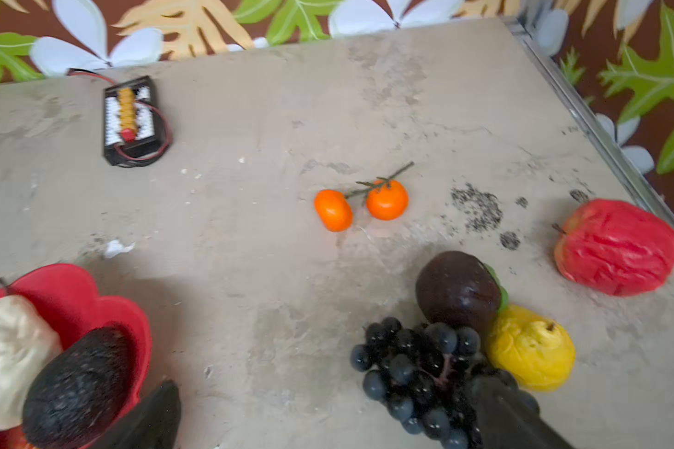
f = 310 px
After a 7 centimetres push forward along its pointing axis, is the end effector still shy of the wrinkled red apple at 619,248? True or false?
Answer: True
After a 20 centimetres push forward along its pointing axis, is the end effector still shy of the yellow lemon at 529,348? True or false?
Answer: False
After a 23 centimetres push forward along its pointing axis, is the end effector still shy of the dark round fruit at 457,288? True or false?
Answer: False
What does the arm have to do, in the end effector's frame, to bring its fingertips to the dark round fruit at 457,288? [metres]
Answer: 0.098 metres right / 0.054 metres down / 0.118 metres forward
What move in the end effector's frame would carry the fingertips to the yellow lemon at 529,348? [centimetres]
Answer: 14.1 centimetres right / 8.0 centimetres down / 9.0 centimetres forward
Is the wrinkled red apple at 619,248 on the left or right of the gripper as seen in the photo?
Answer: Right
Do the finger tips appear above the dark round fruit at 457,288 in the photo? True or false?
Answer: False
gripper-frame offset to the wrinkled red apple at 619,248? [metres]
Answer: 0.223 metres right / 0.034 metres down / 0.136 metres forward
